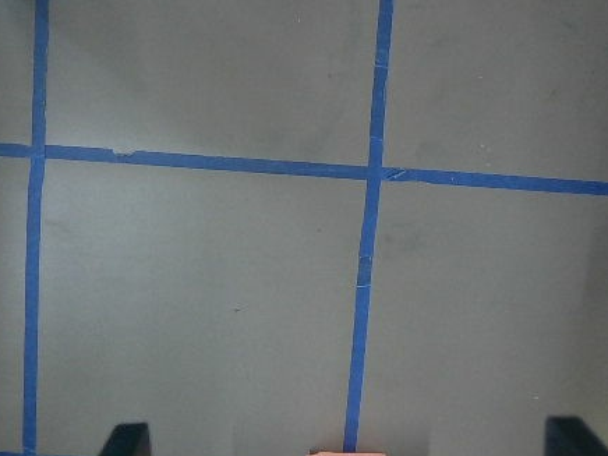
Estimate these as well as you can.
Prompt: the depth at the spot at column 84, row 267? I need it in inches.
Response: 18.9 in

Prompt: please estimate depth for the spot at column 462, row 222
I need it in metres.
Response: 0.477 m

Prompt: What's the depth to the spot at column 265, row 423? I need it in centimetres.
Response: 50.1 cm

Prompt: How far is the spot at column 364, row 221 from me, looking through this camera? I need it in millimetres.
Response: 477 mm

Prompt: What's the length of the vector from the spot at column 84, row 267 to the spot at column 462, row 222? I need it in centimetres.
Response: 28.1 cm

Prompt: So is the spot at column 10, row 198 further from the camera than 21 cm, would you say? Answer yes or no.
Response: yes

